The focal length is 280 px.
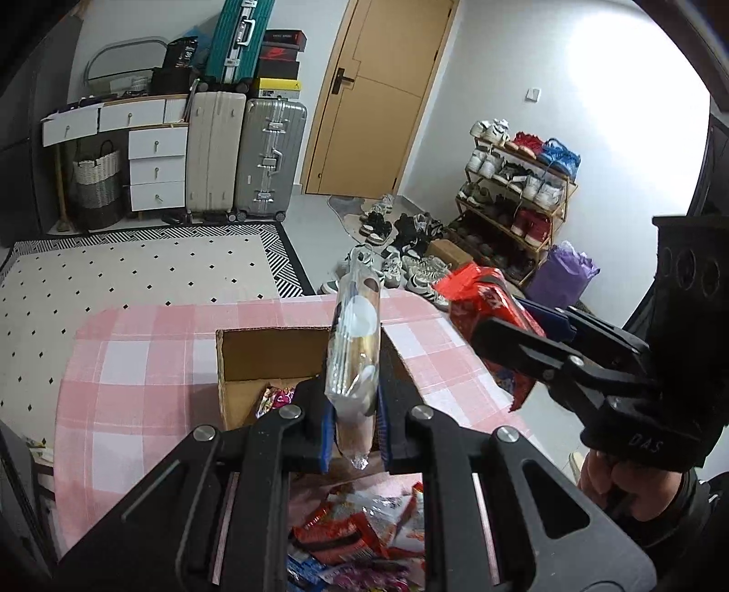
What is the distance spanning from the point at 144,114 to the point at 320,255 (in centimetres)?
153.2

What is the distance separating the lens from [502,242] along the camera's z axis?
193.5cm

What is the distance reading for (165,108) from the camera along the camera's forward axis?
1.171m

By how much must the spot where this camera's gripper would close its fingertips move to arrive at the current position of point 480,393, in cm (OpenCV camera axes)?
(25.9, 18.4, 38.6)

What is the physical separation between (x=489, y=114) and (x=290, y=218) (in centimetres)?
201.8

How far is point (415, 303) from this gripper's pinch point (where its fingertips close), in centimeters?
60.3

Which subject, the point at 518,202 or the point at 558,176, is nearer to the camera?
the point at 558,176

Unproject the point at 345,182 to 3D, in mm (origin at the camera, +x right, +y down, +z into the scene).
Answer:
(-99, -1101, 2812)

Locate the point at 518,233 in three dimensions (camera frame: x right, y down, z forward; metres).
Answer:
(1.119, -0.370, 1.678)

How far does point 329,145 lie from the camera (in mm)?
2468

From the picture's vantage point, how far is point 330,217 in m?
2.354

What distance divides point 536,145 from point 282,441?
2.165 meters

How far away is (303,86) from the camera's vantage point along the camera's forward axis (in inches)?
77.75

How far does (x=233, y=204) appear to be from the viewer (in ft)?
6.121

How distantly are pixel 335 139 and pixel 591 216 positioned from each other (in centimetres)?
230.8

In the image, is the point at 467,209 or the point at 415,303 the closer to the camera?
the point at 415,303

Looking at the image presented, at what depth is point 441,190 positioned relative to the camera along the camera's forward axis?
2649 millimetres

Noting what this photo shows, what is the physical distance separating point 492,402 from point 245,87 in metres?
2.065

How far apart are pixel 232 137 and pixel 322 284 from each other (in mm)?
1142

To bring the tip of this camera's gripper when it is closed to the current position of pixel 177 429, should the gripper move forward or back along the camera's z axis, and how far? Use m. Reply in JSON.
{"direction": "forward", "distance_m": 0.173}

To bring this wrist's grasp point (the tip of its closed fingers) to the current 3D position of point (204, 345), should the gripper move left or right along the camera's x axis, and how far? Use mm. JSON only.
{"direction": "left", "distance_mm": 261}

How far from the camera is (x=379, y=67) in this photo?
2.115m

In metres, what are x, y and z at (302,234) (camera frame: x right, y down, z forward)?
(-0.378, -0.382, 1.985)

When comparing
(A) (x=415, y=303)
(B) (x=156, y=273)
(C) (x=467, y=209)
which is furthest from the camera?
(C) (x=467, y=209)

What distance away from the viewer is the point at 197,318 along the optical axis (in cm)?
47.6

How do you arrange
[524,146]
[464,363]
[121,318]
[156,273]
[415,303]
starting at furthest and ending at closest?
[524,146], [156,273], [415,303], [464,363], [121,318]

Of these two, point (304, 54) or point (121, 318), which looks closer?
point (121, 318)
